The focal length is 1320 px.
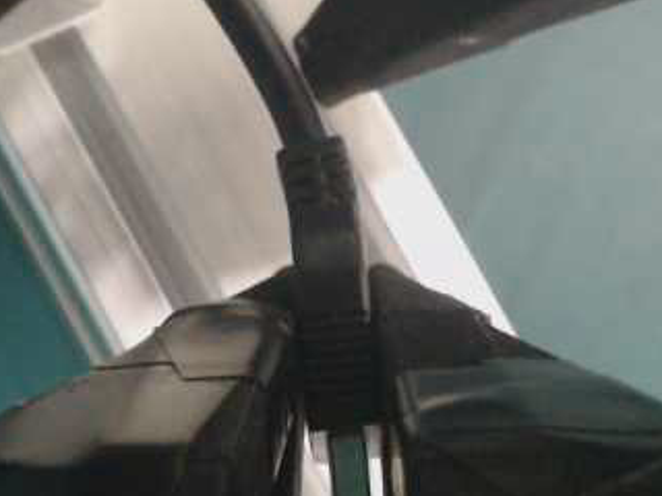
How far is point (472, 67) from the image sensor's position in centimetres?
24.1

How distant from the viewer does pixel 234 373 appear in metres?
0.109

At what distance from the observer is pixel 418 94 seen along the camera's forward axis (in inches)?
9.33

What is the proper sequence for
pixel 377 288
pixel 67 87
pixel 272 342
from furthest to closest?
pixel 67 87 → pixel 377 288 → pixel 272 342

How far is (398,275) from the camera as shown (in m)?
0.157

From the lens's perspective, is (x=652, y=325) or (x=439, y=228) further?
(x=652, y=325)

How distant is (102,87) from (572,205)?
3.67 inches

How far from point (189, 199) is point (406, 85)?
0.061 meters

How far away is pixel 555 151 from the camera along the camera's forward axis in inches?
9.55

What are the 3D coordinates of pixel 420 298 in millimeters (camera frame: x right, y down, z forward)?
(10, 6, 145)

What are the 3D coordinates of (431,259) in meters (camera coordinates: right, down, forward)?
(0.015, 0.002, 0.196)

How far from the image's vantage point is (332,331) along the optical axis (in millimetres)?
133

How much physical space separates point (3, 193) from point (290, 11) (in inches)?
2.10

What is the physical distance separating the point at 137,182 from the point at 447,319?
0.069 meters

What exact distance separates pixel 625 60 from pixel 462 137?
39 millimetres

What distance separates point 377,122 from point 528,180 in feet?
0.163

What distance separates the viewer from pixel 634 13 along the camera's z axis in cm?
25.5

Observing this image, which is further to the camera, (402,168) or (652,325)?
(652,325)

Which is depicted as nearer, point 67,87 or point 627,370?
point 67,87

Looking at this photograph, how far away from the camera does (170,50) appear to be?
19.4 cm

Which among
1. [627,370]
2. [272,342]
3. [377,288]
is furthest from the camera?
[627,370]

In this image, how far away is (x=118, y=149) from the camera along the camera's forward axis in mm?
190

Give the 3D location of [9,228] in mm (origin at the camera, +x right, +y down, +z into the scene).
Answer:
(-51, -3, 212)
